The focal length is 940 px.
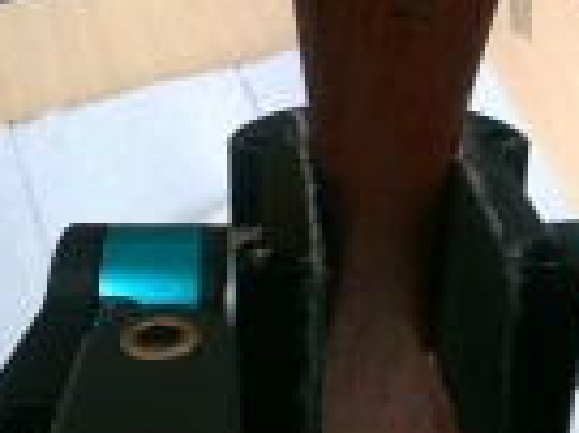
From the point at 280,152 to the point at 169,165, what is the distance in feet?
1.291

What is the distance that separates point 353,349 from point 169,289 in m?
0.030

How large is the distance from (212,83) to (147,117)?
40 millimetres

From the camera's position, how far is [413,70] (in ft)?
0.270

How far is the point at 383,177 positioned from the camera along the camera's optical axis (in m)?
0.091

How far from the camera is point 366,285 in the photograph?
9.9 cm

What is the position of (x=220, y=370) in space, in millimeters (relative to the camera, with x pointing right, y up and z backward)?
(-5, -11, -65)

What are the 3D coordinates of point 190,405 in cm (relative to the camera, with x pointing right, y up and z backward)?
(-0.6, -1.2, -6.2)

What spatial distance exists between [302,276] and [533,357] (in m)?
0.021

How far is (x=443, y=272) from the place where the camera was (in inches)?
3.81

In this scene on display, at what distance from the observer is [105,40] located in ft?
1.761

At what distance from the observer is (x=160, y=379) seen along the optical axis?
0.210 feet

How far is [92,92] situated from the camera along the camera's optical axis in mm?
521

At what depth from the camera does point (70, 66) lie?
0.528m

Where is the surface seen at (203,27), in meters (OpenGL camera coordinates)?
(-0.051, 0.111, -0.542)

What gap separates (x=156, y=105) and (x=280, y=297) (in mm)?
433

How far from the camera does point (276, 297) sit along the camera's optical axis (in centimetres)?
7.8
